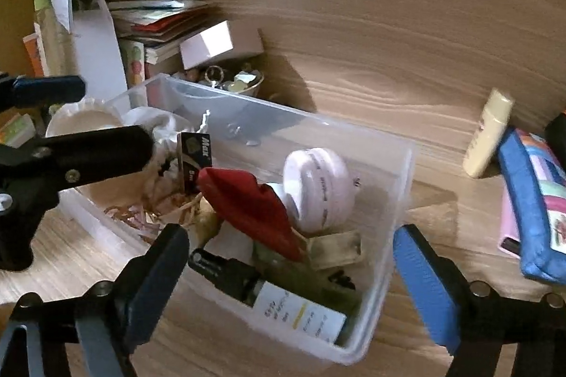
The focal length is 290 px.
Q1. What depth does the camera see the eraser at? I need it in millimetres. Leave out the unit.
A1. 193

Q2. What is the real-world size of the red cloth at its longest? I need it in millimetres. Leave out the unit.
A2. 82

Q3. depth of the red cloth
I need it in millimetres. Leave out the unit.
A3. 181

